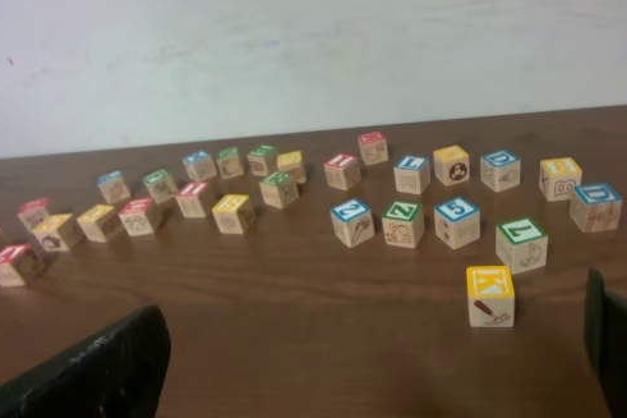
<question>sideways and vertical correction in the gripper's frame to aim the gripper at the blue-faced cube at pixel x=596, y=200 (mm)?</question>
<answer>192mm to the right, 85mm down</answer>
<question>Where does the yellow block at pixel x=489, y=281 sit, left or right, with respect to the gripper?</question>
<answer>Right</answer>
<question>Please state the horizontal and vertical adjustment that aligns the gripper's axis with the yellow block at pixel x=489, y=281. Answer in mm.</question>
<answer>84mm to the right, 110mm down</answer>
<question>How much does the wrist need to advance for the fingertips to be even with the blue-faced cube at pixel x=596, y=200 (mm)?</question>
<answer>Approx. 242mm</answer>
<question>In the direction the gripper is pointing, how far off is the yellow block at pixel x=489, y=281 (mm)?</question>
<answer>Approx. 164mm</answer>
